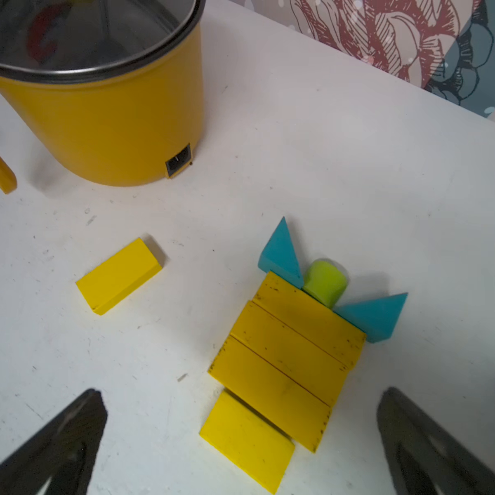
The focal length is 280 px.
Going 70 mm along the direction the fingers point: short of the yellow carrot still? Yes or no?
yes
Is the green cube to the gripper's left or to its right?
right
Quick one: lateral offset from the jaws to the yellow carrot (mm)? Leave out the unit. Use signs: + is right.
36
